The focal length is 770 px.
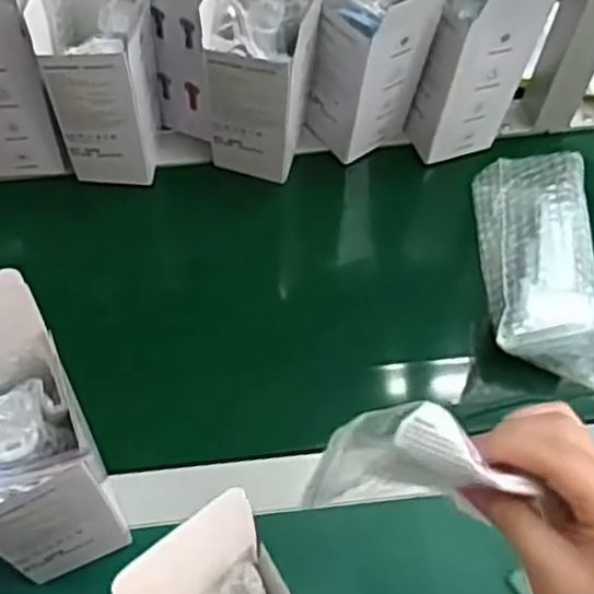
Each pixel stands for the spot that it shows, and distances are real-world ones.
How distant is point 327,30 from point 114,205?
308 mm

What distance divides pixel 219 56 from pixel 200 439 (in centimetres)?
54.6

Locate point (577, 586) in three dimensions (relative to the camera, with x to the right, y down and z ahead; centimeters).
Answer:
(11.4, 11.8, 32.5)

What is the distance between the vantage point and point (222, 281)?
919 millimetres

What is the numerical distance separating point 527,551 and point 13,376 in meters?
0.281

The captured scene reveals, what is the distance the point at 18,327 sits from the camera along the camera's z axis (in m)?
0.408

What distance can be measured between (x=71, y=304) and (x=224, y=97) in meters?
0.348

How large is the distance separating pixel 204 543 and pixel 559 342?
369 millimetres

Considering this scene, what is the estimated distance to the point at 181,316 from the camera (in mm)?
933

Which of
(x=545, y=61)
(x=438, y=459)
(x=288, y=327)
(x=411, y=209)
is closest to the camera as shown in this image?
(x=438, y=459)

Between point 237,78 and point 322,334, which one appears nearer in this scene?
point 237,78

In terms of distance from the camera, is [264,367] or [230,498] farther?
[264,367]

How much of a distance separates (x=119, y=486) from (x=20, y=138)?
341 mm

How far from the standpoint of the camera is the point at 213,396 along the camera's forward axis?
988 mm

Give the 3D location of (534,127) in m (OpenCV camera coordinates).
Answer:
(0.232, -0.167, 0.778)

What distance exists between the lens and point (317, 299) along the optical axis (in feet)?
3.062

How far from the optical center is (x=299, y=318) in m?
0.952

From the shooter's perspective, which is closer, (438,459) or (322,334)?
(438,459)

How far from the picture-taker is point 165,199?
83.9cm

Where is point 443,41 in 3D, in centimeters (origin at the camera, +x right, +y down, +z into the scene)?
(12.2, -21.4, 65.4)

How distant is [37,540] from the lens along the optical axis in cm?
47.2

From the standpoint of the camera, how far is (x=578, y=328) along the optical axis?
60.2 centimetres

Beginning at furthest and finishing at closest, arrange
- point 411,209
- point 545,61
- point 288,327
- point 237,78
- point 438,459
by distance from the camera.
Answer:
point 288,327
point 411,209
point 545,61
point 237,78
point 438,459
